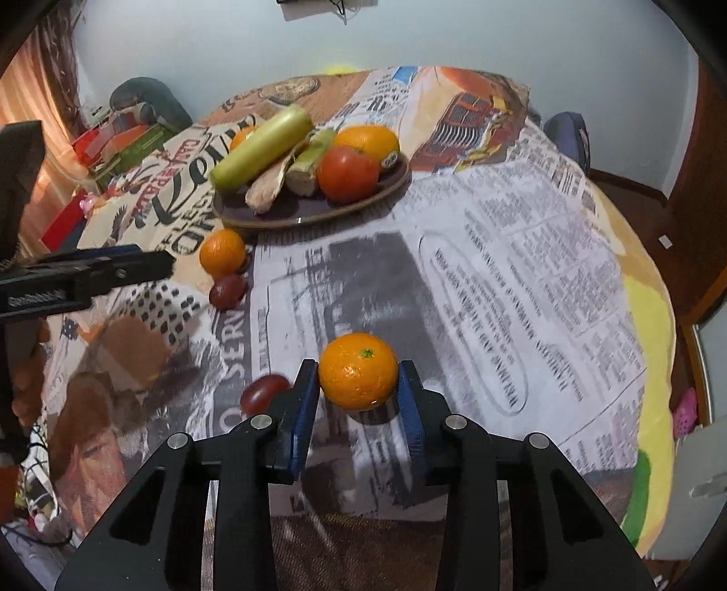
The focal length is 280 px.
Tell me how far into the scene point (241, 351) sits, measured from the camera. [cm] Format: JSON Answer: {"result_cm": 15.6}
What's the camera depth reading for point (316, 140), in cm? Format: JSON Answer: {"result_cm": 24.5}
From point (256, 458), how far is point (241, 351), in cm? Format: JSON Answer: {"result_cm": 10.2}
